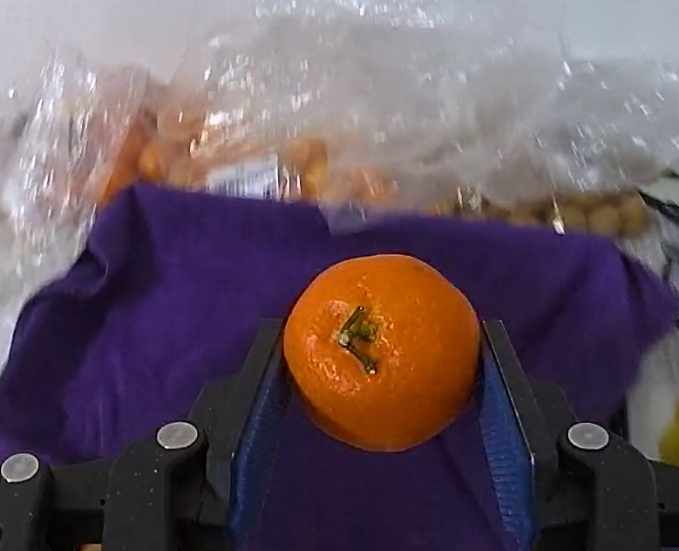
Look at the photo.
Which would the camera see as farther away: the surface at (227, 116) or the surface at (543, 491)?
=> surface at (227, 116)
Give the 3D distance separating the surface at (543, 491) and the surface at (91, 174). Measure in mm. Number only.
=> 378
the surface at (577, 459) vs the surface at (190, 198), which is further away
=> surface at (190, 198)
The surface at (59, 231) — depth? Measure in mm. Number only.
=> 364
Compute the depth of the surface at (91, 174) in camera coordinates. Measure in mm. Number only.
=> 365
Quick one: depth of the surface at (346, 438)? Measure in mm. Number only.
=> 105
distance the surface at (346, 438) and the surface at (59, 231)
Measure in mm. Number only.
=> 340
